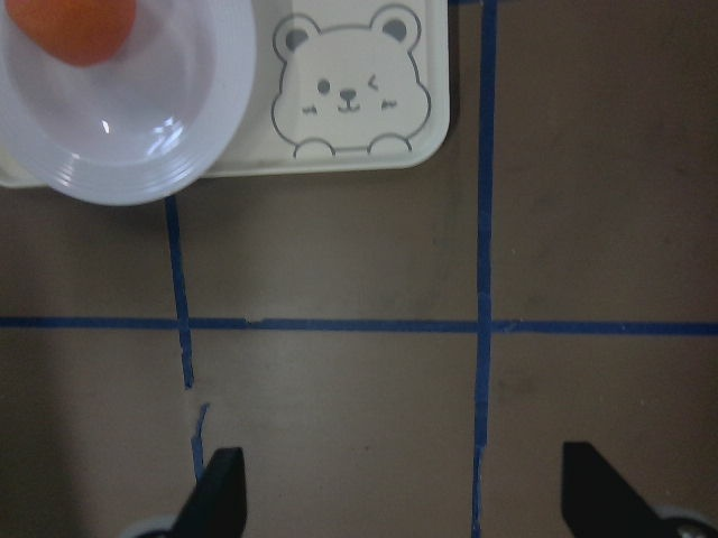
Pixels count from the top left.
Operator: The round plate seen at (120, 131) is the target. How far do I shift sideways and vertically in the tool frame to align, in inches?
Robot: Left 7.9 inches, then up 5.6 inches.
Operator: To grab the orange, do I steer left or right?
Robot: Left.
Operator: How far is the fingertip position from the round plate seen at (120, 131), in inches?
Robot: Approx. 14.1 inches.
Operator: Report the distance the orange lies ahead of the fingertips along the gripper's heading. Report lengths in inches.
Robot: Approx. 7.6 inches.
